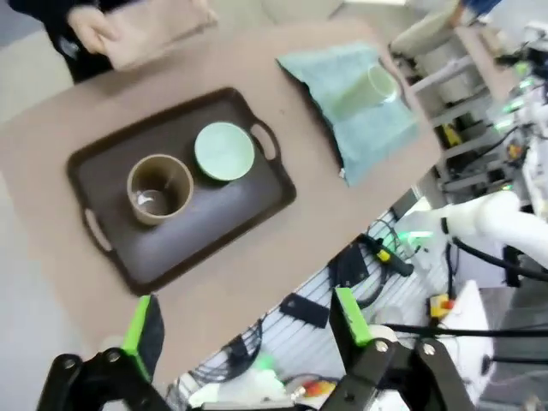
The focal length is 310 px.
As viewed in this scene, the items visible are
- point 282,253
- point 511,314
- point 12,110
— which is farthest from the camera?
point 511,314

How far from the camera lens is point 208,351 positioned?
0.542 metres

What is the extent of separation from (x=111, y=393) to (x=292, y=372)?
773mm

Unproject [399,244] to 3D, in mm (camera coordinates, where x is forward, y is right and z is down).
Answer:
(1012, 457, 112)

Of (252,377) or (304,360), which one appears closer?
(252,377)

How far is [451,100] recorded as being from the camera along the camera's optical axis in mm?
2803

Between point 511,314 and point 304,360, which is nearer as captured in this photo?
point 304,360

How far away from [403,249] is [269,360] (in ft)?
1.981

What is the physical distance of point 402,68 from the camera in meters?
2.534

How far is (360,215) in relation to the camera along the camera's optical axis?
76.2cm

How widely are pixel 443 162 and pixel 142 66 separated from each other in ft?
7.826

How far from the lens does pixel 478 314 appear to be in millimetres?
1097

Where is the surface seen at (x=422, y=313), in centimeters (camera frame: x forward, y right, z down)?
(101.4, 57.3, 37.6)

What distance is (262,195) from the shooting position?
646 millimetres

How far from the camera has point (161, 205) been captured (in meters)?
0.547

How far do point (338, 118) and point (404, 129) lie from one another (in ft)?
0.842

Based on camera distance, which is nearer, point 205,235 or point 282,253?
point 205,235

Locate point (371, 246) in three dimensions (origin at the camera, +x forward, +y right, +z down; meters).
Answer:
(0.924, 0.320, 0.105)

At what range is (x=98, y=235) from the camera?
1.605 feet

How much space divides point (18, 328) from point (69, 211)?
0.746 m

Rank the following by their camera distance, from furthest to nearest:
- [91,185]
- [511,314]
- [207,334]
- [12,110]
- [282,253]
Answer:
[511,314]
[12,110]
[282,253]
[207,334]
[91,185]

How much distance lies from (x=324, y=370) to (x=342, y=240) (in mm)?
393

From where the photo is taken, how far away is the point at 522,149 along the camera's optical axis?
1.865m
